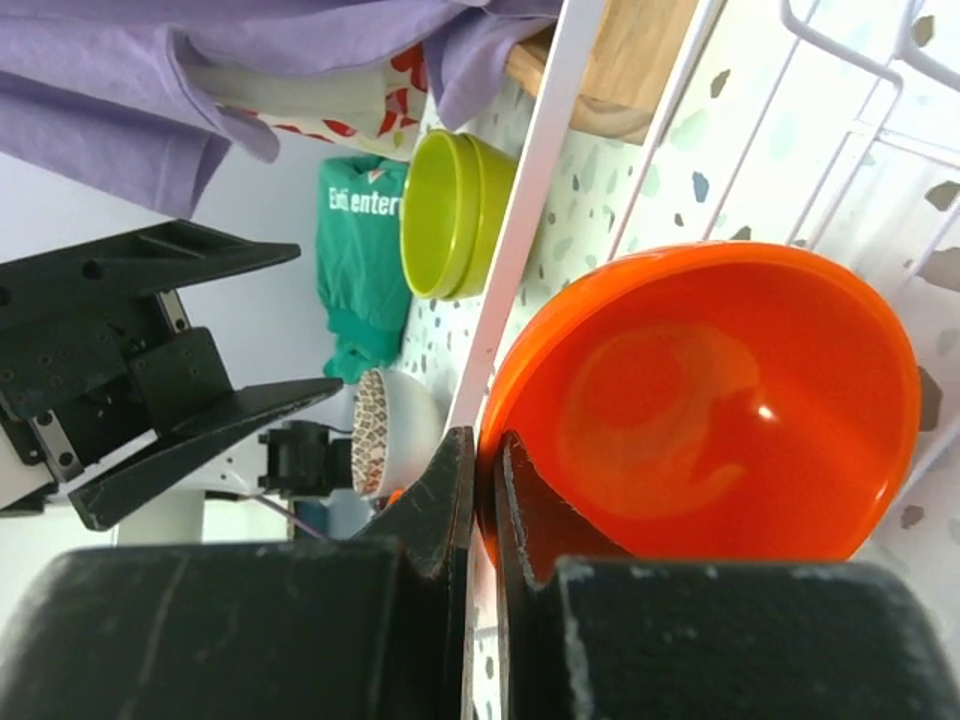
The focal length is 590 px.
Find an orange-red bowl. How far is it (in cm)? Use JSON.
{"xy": [714, 396], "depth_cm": 17.6}
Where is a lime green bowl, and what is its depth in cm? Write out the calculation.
Position in the image: (498, 168)
Edge pixels: (473, 294), (490, 145)
Apparent span = sqrt((490 - 473)^2 + (294 - 145)^2) = 150 px
Real span: about 9.4 cm
Depth = focal length * real span / apparent span = 590 * 9.4 / 150 = 37.0 cm
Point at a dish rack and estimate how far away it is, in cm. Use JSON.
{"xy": [855, 86], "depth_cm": 19.4}
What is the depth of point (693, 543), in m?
0.173
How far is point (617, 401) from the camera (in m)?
0.177
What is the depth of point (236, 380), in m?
0.952
